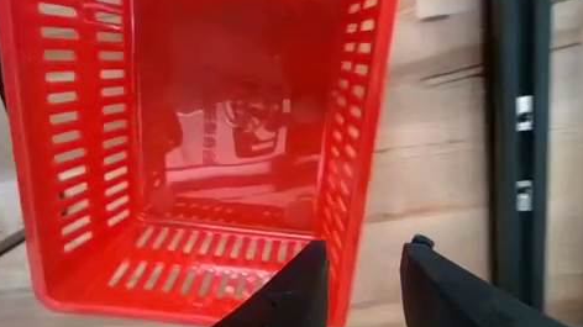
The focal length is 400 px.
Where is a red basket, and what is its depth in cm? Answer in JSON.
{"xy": [193, 73], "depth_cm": 18.0}
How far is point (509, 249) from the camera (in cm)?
19.3
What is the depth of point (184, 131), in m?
0.19
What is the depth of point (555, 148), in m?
0.19
